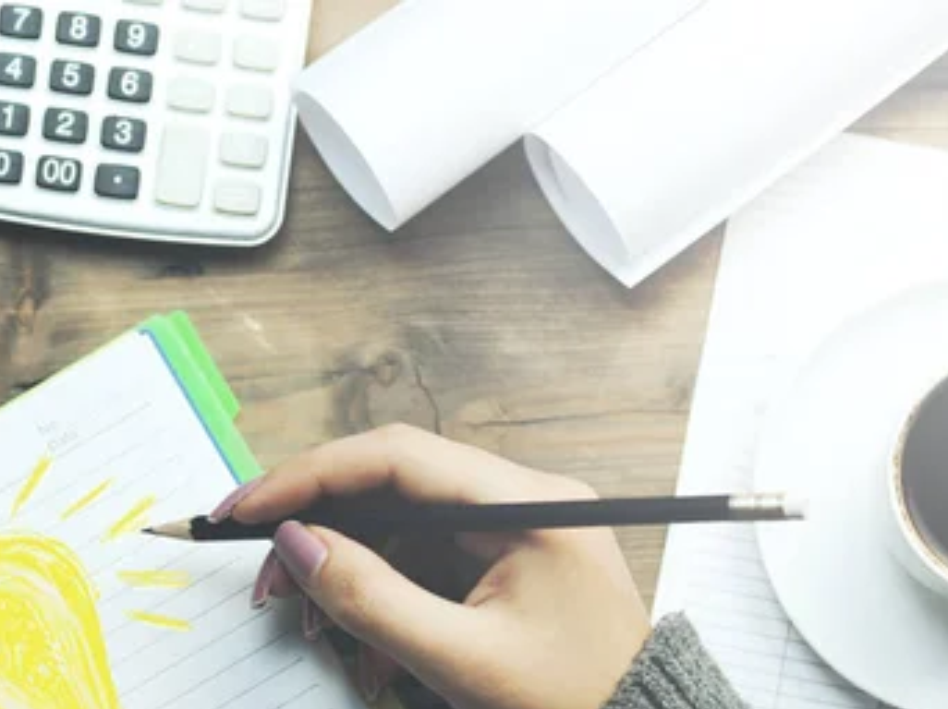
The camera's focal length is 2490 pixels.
How long is the pencil please? A rough figure will do. Say it as you would aloud. Eighteen centimetres.
Estimate the camera's range to the pencil. A rough figure will do. Say it as you would aloud. Sixty-eight centimetres.
